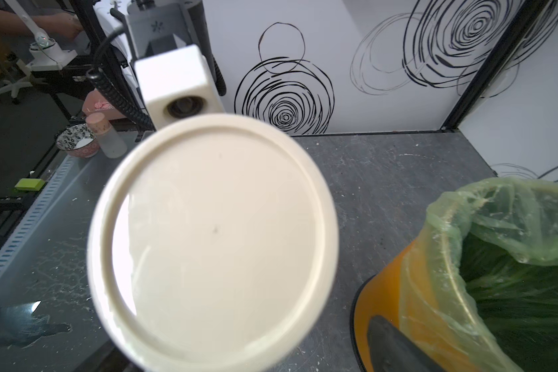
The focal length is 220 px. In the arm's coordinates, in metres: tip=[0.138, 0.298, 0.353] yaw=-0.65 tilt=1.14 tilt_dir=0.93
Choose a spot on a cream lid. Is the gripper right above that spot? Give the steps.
Cream lid: pixel (213, 237)
Going straight down, the gripper lands at: (260, 326)
Error right in the image ≈ -0.014 m
Error up in the image ≈ 0.015 m
Image right, in the arm's axes = (cos(yaw), sin(yaw)) = (cos(-0.65), sin(-0.65)) = (0.796, -0.605)
Image up, in the arm's axes = (-sin(yaw), cos(yaw)) = (0.605, 0.796)
Move = error right × image right + error up × image up = -0.014 × (0.796, -0.605) + 0.015 × (0.605, 0.796) = (-0.002, 0.020) m
Goal = tip + move = (0.138, 0.298) + (-0.002, 0.020) = (0.136, 0.318) m
Length of the move = √((-0.002)² + 0.020²) = 0.02010 m
Lined up (within 0.02 m)? 0.02010 ≥ 0.02, so no
